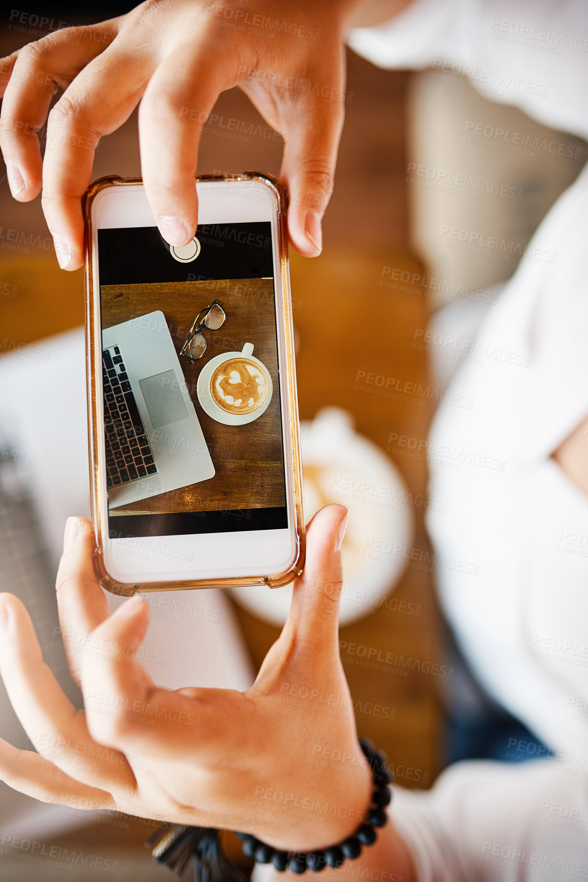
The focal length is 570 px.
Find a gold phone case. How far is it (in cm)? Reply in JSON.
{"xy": [93, 398], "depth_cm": 20.6}
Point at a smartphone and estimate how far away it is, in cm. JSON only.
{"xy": [193, 392], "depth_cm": 20.6}
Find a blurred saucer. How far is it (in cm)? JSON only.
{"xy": [367, 515], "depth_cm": 34.6}
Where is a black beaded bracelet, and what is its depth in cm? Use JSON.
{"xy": [346, 844], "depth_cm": 22.1}
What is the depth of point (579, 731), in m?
0.282
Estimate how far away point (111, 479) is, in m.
0.204
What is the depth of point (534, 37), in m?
0.284
